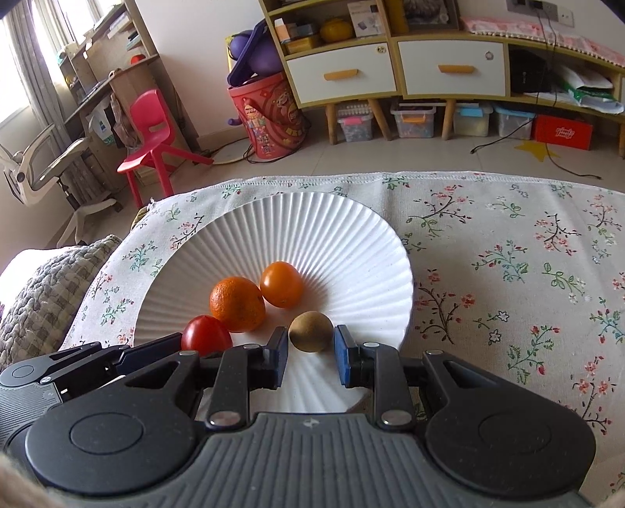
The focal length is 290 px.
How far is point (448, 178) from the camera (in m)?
0.276
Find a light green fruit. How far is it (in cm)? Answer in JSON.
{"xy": [311, 330], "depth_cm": 14.0}
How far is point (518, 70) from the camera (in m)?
0.606
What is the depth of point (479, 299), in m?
0.182
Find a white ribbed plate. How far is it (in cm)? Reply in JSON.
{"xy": [352, 263], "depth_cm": 20.3}
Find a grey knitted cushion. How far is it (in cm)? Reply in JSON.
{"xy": [63, 290], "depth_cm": 31.5}
